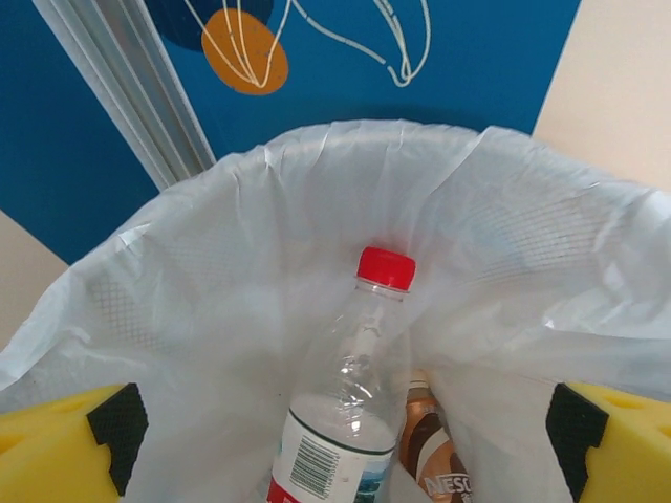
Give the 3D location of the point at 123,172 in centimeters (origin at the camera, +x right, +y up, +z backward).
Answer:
(-16.3, 6.0, -31.4)

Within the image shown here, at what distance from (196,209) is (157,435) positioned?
112 mm

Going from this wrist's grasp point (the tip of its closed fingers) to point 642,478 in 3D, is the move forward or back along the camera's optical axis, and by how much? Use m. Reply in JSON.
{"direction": "back", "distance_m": 0.028}

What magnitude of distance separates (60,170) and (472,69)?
0.261 meters

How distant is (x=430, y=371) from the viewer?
1.091ft

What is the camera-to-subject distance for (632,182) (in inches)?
5.94

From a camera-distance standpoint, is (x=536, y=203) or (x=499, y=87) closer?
(x=536, y=203)

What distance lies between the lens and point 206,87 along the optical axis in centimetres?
30.4

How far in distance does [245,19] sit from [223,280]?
0.159 metres

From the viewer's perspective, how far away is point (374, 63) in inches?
9.73

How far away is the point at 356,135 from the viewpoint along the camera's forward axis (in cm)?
18.3

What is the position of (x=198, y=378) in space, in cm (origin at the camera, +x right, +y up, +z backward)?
(-7.5, -7.0, -22.6)

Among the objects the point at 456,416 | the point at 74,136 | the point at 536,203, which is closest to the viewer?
the point at 536,203

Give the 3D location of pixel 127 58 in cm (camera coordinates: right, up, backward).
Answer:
(-14.0, 12.9, -27.4)

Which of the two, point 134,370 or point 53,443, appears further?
point 134,370

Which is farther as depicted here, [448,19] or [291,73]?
[291,73]

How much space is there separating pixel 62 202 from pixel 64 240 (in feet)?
0.085

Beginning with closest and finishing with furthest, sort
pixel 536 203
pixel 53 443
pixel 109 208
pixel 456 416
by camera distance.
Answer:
pixel 53 443 → pixel 536 203 → pixel 109 208 → pixel 456 416

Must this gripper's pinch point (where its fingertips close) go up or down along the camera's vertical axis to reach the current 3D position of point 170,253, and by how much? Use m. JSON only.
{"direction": "up", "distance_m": 0.034}

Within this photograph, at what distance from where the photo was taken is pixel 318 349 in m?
0.239

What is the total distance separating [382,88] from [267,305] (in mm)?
153

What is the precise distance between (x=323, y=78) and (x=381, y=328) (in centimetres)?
16.3

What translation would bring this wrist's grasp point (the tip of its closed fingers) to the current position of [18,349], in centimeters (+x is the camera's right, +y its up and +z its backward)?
(-11.0, 0.1, -4.6)

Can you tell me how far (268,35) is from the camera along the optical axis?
0.252 meters

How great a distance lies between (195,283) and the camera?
0.681 ft

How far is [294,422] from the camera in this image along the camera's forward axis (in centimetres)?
22.6

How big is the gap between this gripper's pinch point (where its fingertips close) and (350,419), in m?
0.134
